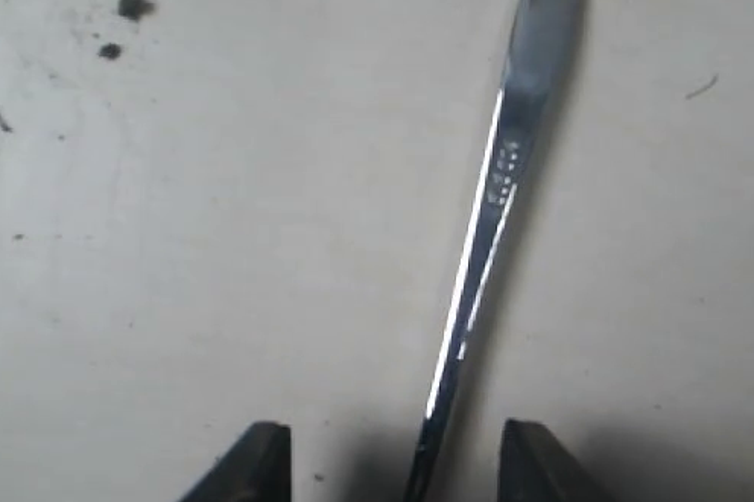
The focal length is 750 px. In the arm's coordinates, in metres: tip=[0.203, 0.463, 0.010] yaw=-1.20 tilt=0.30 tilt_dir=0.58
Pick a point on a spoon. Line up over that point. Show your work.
Spoon: pixel (487, 239)
Going straight down, the gripper lands at: (403, 440)
Gap right in the image ≈ 0.015 m
Gap up in the image ≈ 0.038 m
Image right, in the arm's axes = (cos(yaw), sin(yaw)) = (cos(-1.20), sin(-1.20)) = (0.362, -0.932)
Image up, in the arm's axes = (-sin(yaw), cos(yaw)) = (0.932, 0.362)
Move = gap right × image right + gap up × image up = 0.015 × (0.362, -0.932) + 0.038 × (0.932, 0.362) = (0.041, 0.000) m
New position = tip + move = (0.203, 0.463) + (0.041, 0.000) = (0.244, 0.463) m
Distance to move = √(0.041² + 0.000²) = 0.041 m
Lined up before moving (within 0.02 m)? 0.041 ≥ 0.02, so no
